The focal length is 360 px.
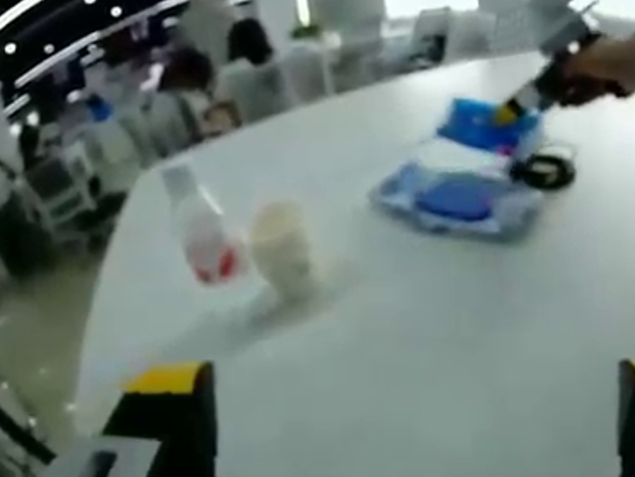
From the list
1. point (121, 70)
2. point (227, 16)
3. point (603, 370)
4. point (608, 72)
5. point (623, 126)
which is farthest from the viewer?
point (121, 70)

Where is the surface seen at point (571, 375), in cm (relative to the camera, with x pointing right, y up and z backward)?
(17.9, -10.8, -20.5)

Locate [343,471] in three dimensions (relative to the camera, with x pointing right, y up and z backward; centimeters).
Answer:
(0.7, -16.1, -21.5)

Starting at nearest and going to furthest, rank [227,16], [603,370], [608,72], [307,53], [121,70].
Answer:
[603,370]
[608,72]
[307,53]
[227,16]
[121,70]

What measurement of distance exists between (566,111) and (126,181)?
161.17 inches

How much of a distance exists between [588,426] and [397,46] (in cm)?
317.6

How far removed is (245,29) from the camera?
60.29 inches

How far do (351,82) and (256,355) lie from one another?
274.1 cm

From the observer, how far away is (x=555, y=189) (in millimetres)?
393

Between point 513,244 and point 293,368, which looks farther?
point 513,244

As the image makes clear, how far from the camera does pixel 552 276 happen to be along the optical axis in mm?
287

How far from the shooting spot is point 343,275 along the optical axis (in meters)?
0.389

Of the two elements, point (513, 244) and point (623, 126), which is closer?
point (513, 244)

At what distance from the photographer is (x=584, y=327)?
23.0cm

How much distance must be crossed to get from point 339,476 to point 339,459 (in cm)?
1.4

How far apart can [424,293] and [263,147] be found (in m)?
0.643

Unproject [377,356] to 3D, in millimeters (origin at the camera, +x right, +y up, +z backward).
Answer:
(46, -99, -288)

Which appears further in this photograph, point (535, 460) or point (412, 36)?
point (412, 36)

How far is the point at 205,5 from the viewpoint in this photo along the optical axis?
207.4 cm

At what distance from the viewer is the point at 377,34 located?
2695mm

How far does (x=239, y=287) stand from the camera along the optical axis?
42.5 centimetres

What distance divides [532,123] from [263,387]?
421 millimetres

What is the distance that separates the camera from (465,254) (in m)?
0.355
